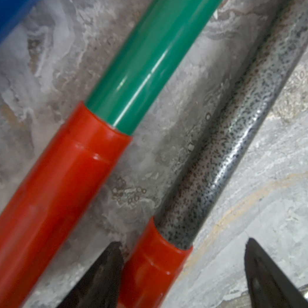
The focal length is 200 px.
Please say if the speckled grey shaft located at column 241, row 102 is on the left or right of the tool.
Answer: right
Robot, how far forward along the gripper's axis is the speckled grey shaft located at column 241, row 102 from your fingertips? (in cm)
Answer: About 2.5 cm.
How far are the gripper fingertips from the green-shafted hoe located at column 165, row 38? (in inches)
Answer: The fingertips are 3.4 in from the green-shafted hoe located at column 165, row 38.
